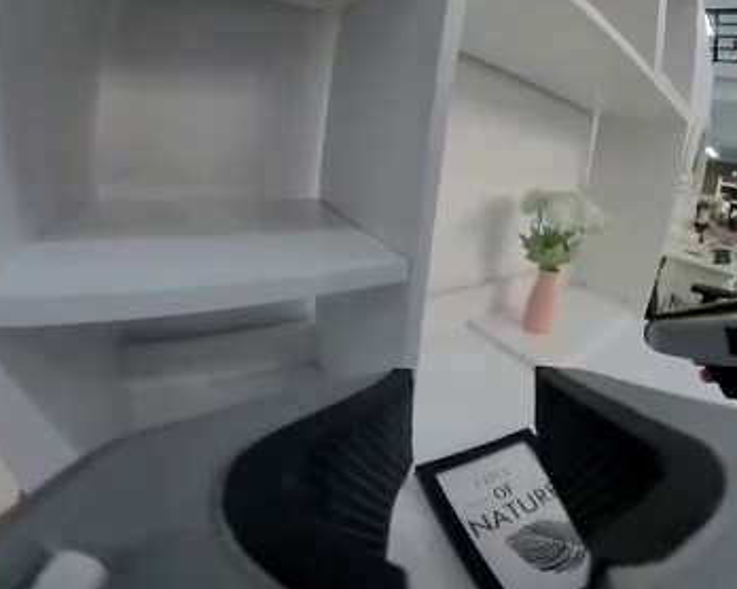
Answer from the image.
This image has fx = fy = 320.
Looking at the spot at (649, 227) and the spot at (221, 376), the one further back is the spot at (649, 227).
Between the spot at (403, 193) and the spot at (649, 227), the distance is 71.7 cm.
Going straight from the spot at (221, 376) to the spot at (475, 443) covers 34.2 cm.
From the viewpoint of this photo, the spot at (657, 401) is 6.4 cm away.
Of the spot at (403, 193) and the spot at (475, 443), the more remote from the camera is the spot at (475, 443).
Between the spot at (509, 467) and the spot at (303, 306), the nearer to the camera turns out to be the spot at (509, 467).
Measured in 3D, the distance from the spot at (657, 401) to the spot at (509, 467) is 33.1 cm.
